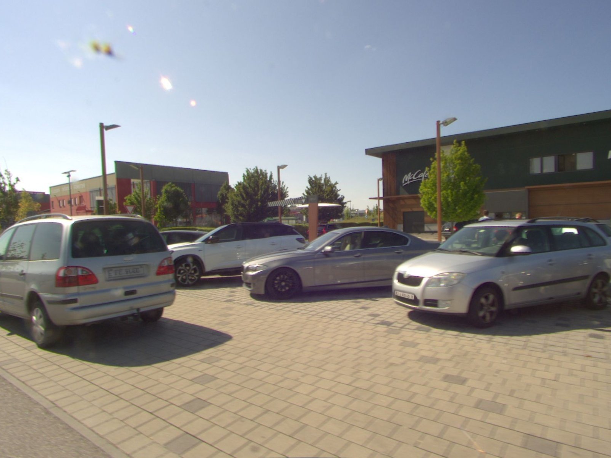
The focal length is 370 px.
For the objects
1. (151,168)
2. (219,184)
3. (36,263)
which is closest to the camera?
(36,263)

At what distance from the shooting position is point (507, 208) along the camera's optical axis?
112 feet

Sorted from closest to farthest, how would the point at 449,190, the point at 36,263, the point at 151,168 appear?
the point at 36,263 < the point at 449,190 < the point at 151,168

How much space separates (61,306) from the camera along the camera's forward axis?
15.4 feet

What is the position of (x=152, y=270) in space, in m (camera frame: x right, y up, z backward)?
(-2.24, -0.59, -5.47)

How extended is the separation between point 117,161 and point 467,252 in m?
65.0

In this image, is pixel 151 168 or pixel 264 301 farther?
pixel 151 168

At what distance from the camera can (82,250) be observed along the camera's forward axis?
4784mm

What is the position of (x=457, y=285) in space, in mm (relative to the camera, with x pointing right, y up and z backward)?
(2100, -757, -5182)

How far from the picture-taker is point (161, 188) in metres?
66.7

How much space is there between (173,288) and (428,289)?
150 inches

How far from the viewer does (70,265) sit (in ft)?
15.5

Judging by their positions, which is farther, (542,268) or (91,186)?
(91,186)

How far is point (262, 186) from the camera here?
32512 mm

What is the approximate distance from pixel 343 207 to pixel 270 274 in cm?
3420

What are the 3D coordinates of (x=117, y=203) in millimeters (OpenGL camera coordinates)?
(-26216, 3410, -52349)

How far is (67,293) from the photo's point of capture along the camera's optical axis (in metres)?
4.62

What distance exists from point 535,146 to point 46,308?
38352mm

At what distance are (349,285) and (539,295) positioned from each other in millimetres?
3540

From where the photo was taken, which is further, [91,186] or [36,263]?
[91,186]

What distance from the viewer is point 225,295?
8.50m

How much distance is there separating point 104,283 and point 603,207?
124 ft

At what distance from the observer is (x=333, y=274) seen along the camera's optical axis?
26.1 ft
